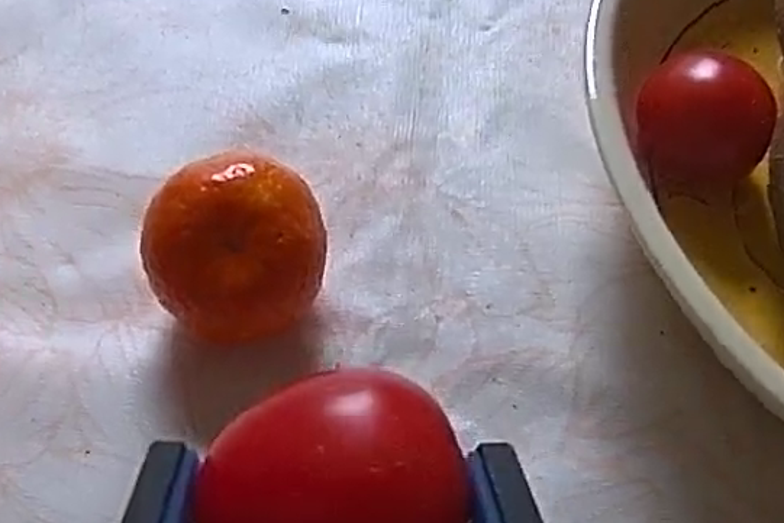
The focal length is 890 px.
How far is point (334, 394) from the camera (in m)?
0.110
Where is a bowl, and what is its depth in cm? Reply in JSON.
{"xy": [629, 184], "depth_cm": 16.6}
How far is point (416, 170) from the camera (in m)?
0.215
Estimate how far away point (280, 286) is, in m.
0.176
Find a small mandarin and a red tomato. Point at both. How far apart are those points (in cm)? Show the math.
Small mandarin: at (232, 247), depth ≈ 17.3 cm
Red tomato: at (331, 483), depth ≈ 10.2 cm
Gap across the image ≈ 3.4 cm
Depth gap = 17.3 - 10.2 = 7.1 cm
Straight-line distance = √(gap across the image² + depth gap²) = √(3.4² + 7.1²) = 7.9 cm
